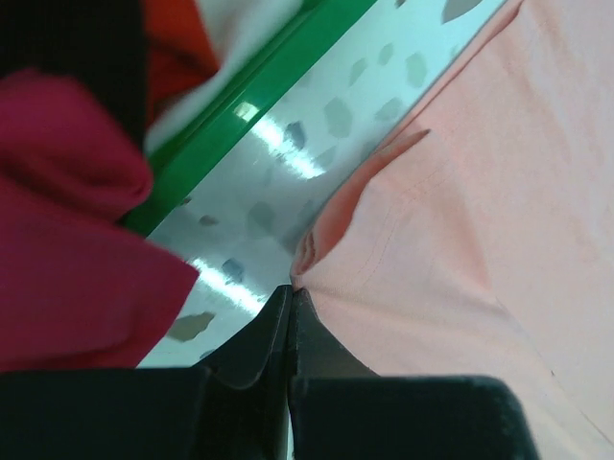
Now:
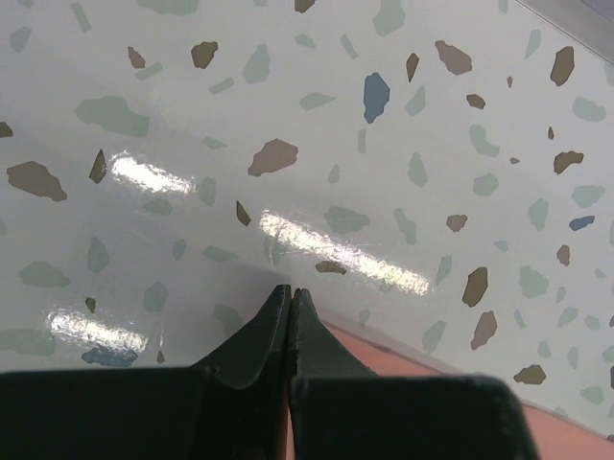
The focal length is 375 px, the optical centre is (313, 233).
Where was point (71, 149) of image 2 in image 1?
out of view
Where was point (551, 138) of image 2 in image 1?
out of view
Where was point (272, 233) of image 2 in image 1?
out of view
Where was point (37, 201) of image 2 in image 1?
out of view
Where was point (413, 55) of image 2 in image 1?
out of view
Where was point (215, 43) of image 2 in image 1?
out of view
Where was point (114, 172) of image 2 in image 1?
out of view
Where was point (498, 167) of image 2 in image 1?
out of view
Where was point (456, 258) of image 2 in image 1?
out of view
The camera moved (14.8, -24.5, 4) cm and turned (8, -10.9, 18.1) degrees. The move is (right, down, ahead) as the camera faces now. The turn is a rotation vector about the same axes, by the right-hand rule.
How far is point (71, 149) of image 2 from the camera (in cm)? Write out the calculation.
In image 1: out of view, so can't triangulate
Estimated depth: about 14.1 cm
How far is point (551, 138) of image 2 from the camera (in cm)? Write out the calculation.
In image 1: out of view, so can't triangulate
Estimated depth: about 18.7 cm
